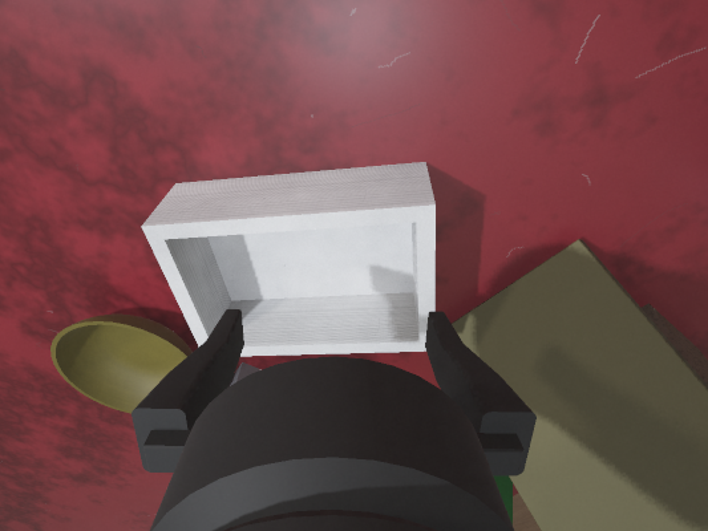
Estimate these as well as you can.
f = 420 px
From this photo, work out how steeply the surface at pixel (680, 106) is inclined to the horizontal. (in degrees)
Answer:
0
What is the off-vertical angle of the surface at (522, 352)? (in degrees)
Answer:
40
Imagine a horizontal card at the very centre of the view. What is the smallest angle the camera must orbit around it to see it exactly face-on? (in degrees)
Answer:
39
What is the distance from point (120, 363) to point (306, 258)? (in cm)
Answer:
18
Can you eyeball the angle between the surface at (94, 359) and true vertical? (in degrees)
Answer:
47
